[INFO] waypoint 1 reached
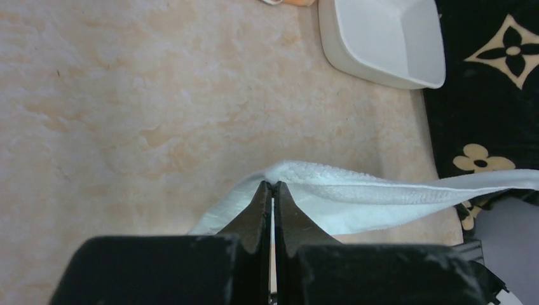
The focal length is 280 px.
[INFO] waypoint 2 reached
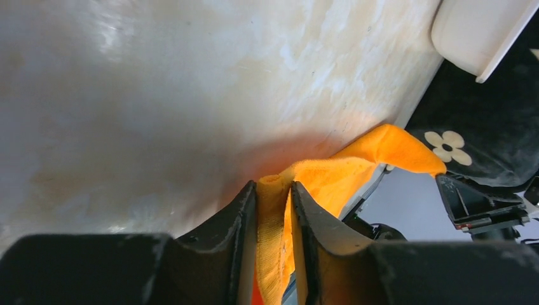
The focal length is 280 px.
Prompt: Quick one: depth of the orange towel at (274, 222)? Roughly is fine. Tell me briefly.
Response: The orange towel at (274, 222) sits about 144 millimetres away.

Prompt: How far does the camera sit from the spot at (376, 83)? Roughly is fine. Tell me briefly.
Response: The camera is 264 millimetres from the spot at (376, 83).

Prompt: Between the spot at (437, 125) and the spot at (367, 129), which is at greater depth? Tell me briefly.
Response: That's the spot at (437, 125).

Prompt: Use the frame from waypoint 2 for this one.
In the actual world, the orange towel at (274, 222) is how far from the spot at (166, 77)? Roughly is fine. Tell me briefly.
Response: Around 92 millimetres, point to point.

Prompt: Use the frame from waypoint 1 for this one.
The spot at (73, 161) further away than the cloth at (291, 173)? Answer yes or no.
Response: Yes

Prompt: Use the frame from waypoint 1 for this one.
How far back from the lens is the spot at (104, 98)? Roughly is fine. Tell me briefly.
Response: 356 millimetres from the camera.

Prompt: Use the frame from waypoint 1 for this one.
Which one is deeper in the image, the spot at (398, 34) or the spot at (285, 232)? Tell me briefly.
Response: I'd go with the spot at (398, 34).

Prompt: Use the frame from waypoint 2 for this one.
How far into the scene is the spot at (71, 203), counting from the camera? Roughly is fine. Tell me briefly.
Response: The camera is 77 millimetres from the spot at (71, 203).

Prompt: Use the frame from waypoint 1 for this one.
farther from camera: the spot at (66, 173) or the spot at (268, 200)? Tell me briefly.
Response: The more distant is the spot at (66, 173).

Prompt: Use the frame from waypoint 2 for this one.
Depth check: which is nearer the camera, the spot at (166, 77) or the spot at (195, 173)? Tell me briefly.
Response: The spot at (166, 77) is closer.

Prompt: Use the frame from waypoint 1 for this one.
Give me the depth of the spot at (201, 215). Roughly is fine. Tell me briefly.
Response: Depth: 398 millimetres.

